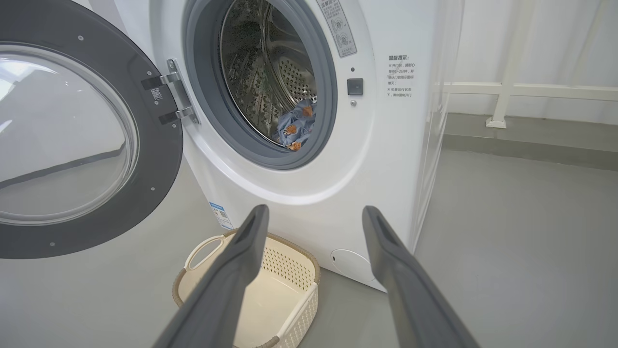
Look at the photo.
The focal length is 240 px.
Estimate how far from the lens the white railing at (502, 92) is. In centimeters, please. It's about 95.2 centimeters away.
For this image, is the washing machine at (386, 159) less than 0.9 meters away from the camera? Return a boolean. true
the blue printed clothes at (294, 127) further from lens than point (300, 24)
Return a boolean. true
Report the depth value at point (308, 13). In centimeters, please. Approximately 30.5 centimeters.
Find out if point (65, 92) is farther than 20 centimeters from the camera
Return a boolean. true
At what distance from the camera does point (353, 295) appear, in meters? The depth is 0.574 meters.
